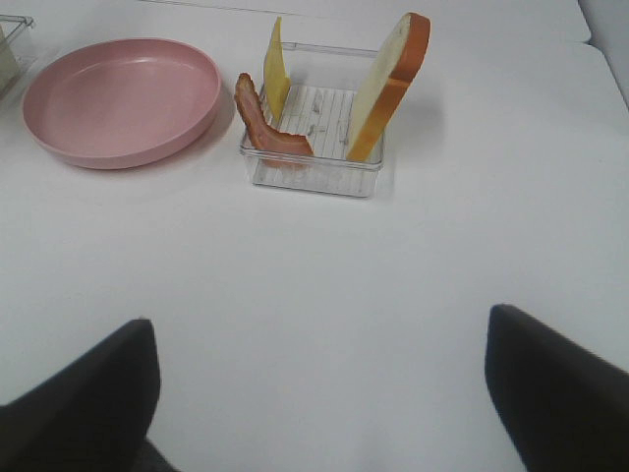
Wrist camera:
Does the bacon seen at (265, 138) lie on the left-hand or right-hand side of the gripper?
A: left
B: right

A

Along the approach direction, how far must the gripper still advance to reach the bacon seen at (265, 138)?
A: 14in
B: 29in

A

